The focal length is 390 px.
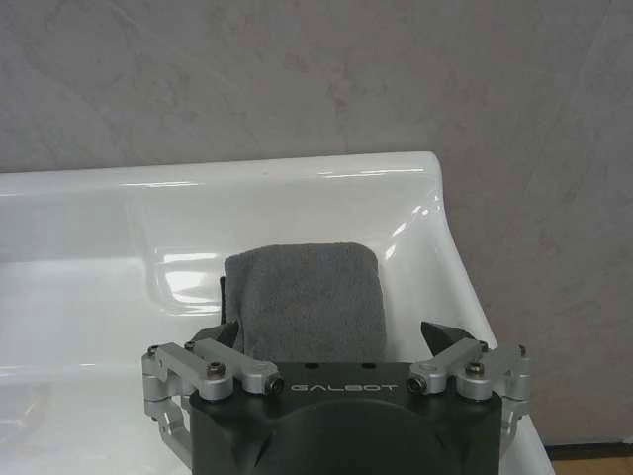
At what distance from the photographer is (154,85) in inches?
9.70

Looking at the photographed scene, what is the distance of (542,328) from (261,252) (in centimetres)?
42.2

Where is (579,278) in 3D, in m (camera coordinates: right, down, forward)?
(0.298, 0.043, 0.423)

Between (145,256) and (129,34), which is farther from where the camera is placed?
(145,256)

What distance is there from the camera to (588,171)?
316mm

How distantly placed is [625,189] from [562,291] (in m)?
0.15

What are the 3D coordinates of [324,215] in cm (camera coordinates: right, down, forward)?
(1.1, -1.9, 28.7)

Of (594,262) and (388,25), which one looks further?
(594,262)

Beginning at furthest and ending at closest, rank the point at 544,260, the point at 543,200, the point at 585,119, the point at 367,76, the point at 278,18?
the point at 544,260
the point at 543,200
the point at 585,119
the point at 367,76
the point at 278,18

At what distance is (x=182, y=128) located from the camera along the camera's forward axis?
26.8 centimetres

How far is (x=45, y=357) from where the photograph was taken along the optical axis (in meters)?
0.26

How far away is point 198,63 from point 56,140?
119 millimetres

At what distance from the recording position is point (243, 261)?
0.818 ft

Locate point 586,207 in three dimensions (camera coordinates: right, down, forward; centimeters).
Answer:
(25.0, -3.0, 34.6)

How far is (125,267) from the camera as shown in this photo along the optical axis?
0.31m

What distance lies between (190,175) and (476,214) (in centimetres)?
24.6

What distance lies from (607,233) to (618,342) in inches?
10.11

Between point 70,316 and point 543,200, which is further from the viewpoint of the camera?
point 543,200

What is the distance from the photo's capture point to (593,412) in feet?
2.33

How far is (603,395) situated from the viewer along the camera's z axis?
655 millimetres

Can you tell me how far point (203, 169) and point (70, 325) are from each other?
0.486 feet

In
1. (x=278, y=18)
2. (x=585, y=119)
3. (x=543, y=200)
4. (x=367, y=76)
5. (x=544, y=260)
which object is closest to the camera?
(x=278, y=18)

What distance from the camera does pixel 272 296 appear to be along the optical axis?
0.740 ft
